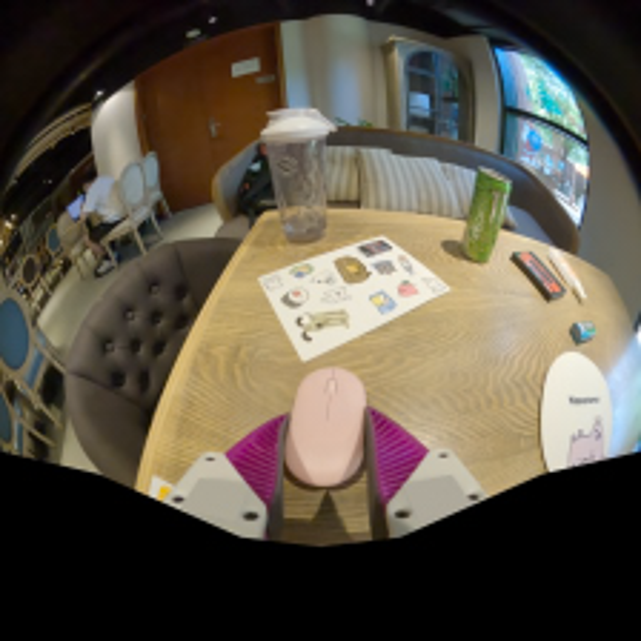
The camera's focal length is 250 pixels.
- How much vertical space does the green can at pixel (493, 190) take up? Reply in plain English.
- It's 14.1 cm tall.
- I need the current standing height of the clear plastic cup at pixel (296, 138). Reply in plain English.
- I'd say 20.6 cm.
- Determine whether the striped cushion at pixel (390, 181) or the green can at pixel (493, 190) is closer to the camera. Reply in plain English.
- the green can
